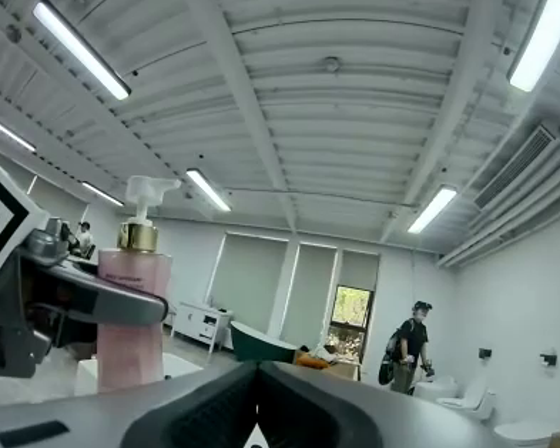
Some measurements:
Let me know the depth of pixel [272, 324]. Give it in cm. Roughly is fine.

around 379 centimetres

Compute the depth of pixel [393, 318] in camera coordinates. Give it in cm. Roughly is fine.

around 341 centimetres

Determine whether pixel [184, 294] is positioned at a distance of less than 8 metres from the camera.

yep

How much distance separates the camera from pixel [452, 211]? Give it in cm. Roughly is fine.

around 264 centimetres

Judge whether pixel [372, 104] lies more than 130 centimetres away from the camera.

yep

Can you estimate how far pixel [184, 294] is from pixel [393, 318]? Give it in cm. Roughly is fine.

around 430 centimetres

